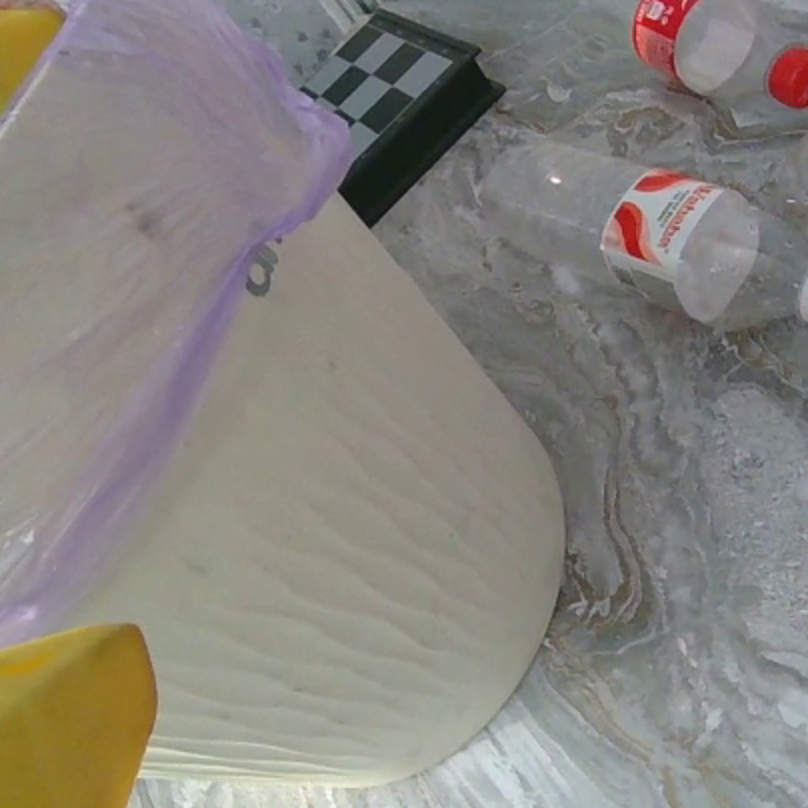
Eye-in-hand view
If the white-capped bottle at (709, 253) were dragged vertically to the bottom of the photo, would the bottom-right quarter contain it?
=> yes
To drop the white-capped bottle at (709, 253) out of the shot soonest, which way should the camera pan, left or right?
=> left
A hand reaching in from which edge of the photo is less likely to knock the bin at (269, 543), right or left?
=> right
